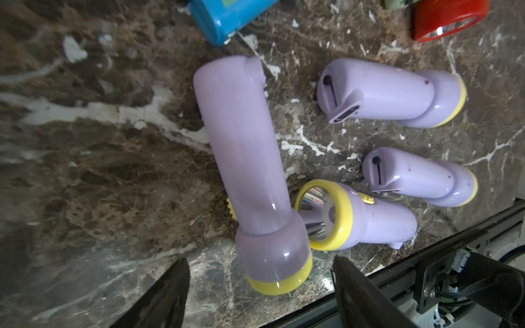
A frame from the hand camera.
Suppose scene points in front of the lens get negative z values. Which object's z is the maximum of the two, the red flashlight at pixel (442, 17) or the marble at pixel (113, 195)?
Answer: the marble
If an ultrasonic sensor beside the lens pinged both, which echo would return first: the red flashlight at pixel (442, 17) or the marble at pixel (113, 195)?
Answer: the marble
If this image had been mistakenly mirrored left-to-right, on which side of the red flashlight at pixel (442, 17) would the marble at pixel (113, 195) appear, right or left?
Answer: right
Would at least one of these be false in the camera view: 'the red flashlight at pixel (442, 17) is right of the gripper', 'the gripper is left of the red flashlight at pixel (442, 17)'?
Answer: no
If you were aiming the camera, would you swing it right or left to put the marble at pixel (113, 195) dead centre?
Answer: left
